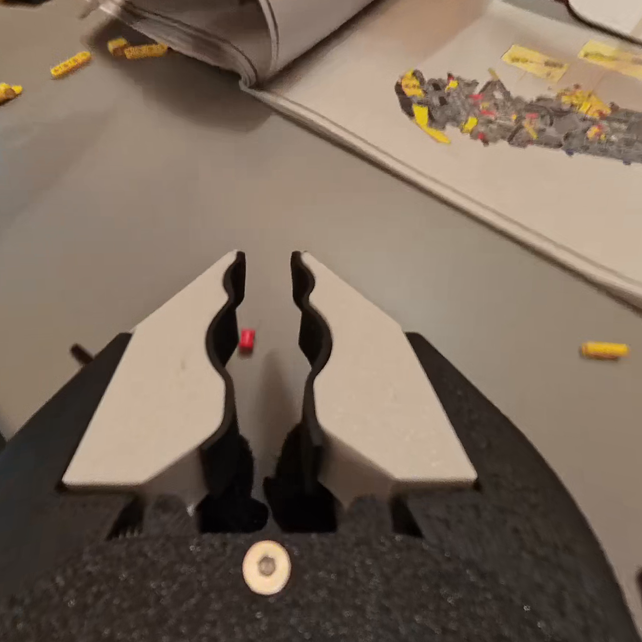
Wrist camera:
Please tell me the depth of the instruction booklet seen at x=515, y=182 as seen from the camera. Answer in a sentence.
From the look of it, the instruction booklet seen at x=515, y=182 is 9 inches from the camera.

Estimate how far from the lens the single yellow pin seen at x=604, y=350 is. Answer in a sentence.
The camera sees the single yellow pin seen at x=604, y=350 at a depth of 7 inches.

Checking: how far is the grey table seen at x=134, y=182 from my camera right now? Answer in a sentence.
Measured from the camera, the grey table seen at x=134, y=182 is 9 inches away.

